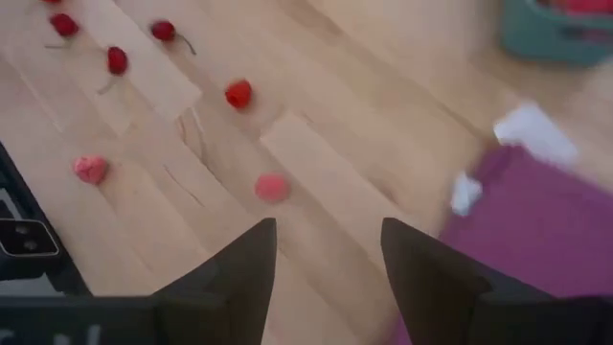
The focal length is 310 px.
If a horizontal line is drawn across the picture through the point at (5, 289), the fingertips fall above it.
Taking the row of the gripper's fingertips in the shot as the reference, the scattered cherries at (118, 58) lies above it.
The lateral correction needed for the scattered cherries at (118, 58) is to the left.
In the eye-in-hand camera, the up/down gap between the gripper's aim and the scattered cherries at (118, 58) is 0.055 metres up.
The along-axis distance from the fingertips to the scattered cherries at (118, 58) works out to 0.259 metres.
